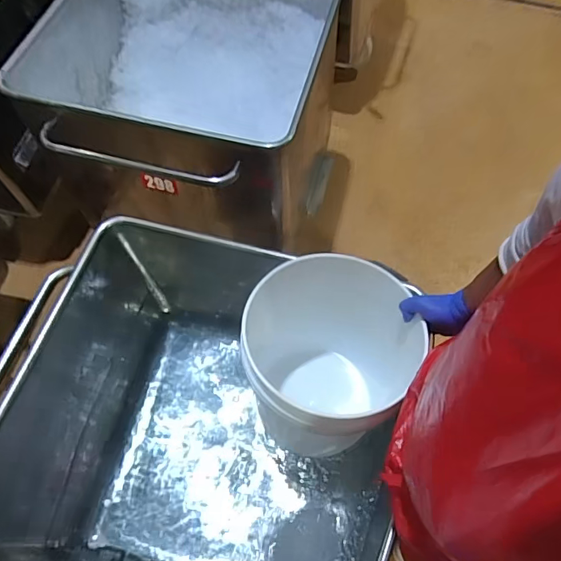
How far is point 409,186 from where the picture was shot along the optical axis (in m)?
1.92

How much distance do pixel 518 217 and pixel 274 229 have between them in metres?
0.97

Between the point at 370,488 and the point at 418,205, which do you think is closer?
the point at 370,488

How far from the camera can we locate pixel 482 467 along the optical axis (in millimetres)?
284

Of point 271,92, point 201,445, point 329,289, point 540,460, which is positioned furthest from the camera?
point 271,92

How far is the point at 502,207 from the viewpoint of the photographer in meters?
1.76

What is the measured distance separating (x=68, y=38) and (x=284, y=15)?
0.58 metres

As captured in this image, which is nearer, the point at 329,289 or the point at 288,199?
the point at 329,289

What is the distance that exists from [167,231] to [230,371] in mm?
322

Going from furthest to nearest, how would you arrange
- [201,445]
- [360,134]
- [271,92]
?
[360,134]
[271,92]
[201,445]

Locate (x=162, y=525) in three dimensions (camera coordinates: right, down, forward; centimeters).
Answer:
(-27.3, 57.4, 98.0)

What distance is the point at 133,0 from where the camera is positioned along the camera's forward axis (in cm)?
149.2

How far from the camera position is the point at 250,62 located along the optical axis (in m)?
1.46

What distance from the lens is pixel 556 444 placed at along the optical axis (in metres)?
0.22

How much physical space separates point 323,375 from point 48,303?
55.9 centimetres

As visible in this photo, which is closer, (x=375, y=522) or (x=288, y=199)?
(x=375, y=522)

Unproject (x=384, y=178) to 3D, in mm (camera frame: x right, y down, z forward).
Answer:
(445, -394, 1934)

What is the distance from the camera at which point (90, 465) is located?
102.4 cm

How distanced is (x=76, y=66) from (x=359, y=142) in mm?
1043

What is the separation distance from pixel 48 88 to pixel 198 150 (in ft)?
1.52

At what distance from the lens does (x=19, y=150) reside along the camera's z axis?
140.5 cm

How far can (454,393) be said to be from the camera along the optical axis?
1.146ft

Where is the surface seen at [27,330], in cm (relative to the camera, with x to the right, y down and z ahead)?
(-47.2, 10.9, 89.9)
